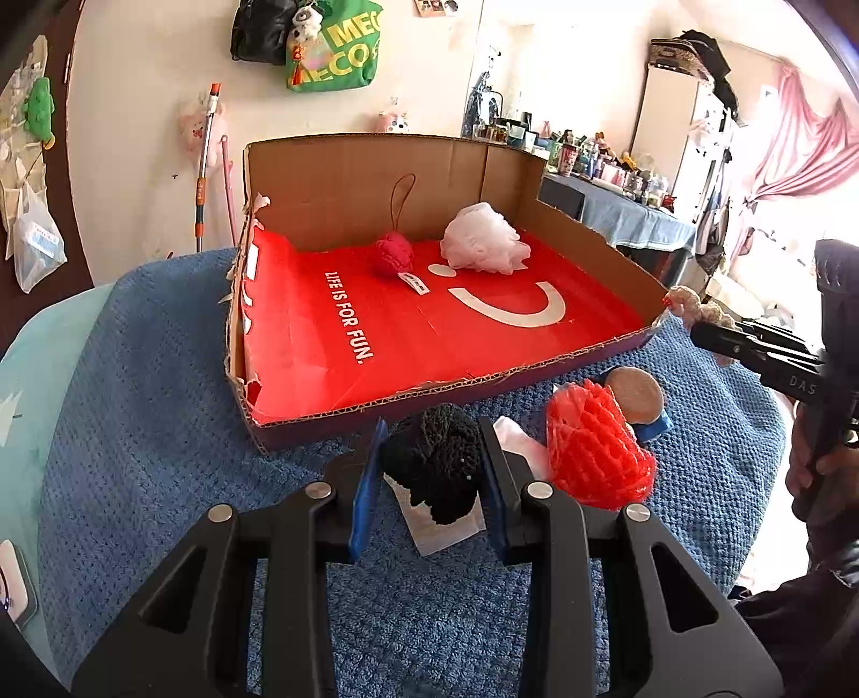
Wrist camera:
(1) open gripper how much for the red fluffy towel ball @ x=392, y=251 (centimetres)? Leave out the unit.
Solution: 4.2
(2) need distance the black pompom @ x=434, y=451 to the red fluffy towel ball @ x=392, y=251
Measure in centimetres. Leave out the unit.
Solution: 25.5
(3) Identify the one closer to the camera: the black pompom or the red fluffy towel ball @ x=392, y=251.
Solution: black pompom
